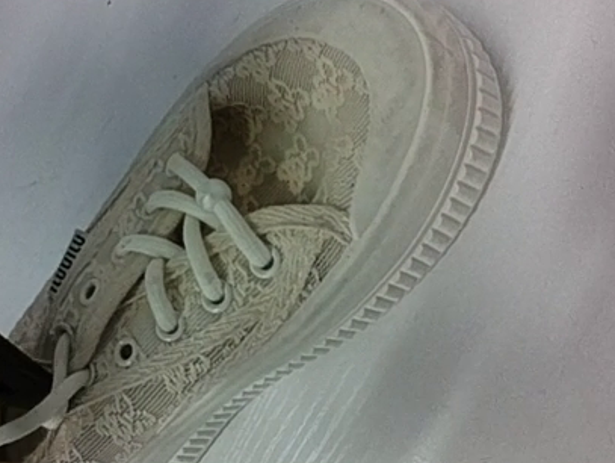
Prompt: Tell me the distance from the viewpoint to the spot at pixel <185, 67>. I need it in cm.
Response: approximately 23.3 centimetres

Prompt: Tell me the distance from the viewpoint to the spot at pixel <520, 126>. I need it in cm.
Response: approximately 15.7 centimetres

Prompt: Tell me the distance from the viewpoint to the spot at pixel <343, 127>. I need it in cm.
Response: approximately 13.4 centimetres

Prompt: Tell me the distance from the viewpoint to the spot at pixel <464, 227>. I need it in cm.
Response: approximately 16.1 centimetres

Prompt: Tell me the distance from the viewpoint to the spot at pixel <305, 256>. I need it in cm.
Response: approximately 13.1 centimetres

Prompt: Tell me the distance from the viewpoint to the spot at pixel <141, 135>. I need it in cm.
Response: approximately 23.9 centimetres

